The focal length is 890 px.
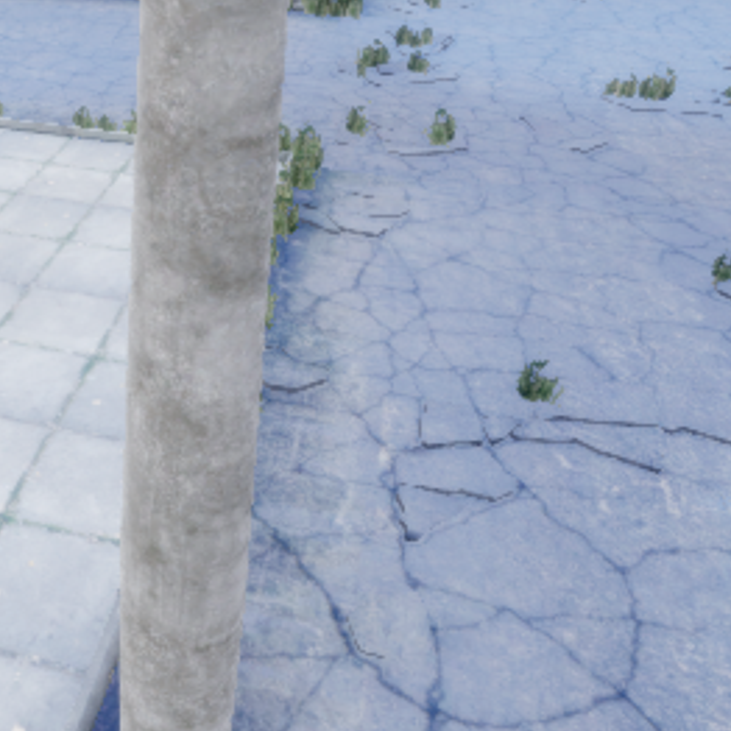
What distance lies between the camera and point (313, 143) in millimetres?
11632

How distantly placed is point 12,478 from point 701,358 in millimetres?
6224

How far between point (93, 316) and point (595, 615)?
15.5ft

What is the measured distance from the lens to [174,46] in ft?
7.42

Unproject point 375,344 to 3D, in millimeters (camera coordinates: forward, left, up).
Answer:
(8405, -25, 226)

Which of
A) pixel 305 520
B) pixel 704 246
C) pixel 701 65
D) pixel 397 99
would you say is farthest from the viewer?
pixel 701 65

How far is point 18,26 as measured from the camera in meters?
16.0

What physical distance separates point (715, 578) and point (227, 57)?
553 cm

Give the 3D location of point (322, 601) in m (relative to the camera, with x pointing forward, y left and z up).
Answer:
(5.88, 0.33, -1.44)

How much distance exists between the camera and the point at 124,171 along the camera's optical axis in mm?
10878

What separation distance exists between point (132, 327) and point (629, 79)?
15.7 metres

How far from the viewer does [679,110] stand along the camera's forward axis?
50.4 ft

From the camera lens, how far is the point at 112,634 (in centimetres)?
517

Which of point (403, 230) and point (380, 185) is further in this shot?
point (380, 185)

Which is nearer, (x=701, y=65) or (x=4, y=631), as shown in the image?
(x=4, y=631)

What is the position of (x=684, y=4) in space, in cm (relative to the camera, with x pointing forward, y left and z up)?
(2290, -744, 884)

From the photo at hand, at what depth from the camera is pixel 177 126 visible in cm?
238

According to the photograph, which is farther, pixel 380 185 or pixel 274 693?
pixel 380 185

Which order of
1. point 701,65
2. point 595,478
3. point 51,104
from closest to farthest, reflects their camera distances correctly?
point 595,478, point 51,104, point 701,65

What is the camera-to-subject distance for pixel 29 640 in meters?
5.19

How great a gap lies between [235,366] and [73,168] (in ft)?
29.2

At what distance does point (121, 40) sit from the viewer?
15.9m

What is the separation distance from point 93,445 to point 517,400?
11.7 ft
